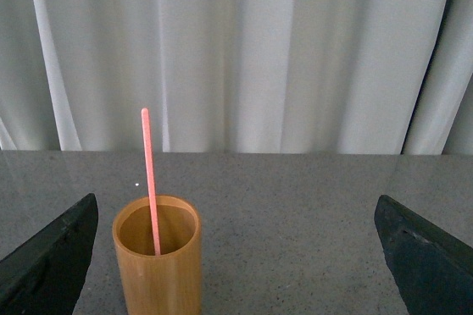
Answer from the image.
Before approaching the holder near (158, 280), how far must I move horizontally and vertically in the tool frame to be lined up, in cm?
Aligning the claw with the holder near (158, 280) in the gripper frame takes 5 centimeters left and 19 centimeters down.
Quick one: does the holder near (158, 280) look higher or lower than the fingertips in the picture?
The holder near (158, 280) is lower in the picture.
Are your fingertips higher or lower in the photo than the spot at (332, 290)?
The fingertips are higher in the photo.
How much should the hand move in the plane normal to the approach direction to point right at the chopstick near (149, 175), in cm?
To center the chopstick near (149, 175) on the tool axis, the gripper moves 6 centimeters left and 14 centimeters down.
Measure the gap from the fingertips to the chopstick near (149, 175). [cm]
The chopstick near (149, 175) sits 24 centimeters from the gripper's fingertips.
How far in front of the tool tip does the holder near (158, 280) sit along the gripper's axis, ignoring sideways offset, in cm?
The approach depth from the fingertips to the holder near (158, 280) is about 11 centimeters.
